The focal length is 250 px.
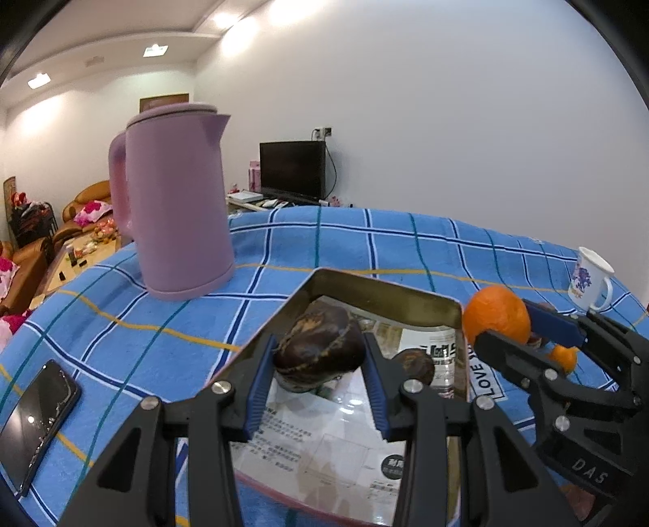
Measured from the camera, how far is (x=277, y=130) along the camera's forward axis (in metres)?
1.986

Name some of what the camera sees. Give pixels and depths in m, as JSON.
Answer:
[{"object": "dark fruit", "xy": [319, 345], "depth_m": 0.096}, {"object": "tray", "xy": [377, 290], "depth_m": 0.240}]

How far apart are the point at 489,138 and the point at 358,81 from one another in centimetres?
95.2

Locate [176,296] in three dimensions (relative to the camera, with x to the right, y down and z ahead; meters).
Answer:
(-0.174, 0.024, 0.268)

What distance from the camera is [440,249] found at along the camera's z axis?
1.179ft

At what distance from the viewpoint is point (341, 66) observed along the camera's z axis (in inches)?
51.58

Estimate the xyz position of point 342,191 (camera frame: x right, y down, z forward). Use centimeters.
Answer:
(18.0, -64.0, 175.7)

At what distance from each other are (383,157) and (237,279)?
145.9cm

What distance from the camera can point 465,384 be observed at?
13.0cm

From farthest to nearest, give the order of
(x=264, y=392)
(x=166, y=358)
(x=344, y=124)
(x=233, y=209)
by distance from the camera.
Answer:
1. (x=233, y=209)
2. (x=344, y=124)
3. (x=166, y=358)
4. (x=264, y=392)

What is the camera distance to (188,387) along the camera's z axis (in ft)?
0.533

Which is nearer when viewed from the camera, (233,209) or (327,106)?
(327,106)

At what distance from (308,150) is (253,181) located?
2.761 feet

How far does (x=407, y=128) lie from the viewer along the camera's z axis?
1243mm

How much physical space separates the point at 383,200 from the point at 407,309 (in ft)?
4.828

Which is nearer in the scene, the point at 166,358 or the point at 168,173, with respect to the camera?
the point at 166,358

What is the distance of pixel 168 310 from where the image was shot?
0.817 ft

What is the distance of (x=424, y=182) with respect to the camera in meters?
1.317
